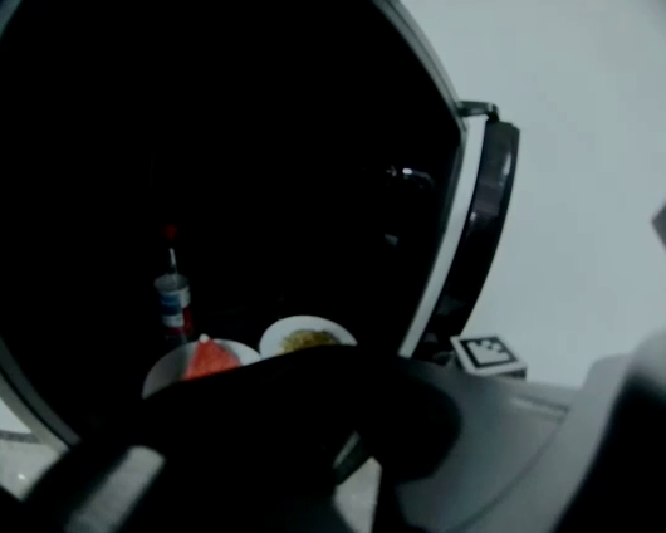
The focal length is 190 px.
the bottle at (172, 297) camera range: 252 millimetres
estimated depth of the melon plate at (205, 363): 164 millimetres
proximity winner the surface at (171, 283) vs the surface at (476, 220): the surface at (476, 220)
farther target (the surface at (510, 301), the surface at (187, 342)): the surface at (510, 301)
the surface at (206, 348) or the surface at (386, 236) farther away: the surface at (386, 236)
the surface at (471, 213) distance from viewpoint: 188 millimetres
